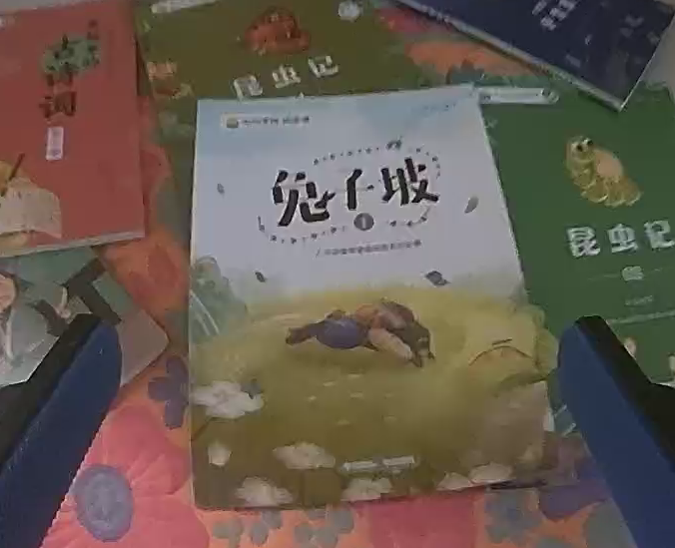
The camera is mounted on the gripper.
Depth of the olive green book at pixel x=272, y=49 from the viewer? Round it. Around 15 inches
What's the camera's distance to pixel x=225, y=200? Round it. Around 13 inches
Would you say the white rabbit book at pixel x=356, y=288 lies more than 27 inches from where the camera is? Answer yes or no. No
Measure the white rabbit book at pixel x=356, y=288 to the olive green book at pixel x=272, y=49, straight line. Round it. Around 7 inches
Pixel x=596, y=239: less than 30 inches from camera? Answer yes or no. Yes
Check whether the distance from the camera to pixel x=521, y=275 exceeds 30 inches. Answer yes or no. No
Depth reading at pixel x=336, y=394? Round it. Around 11 inches
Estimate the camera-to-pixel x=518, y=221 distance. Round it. Around 13 inches
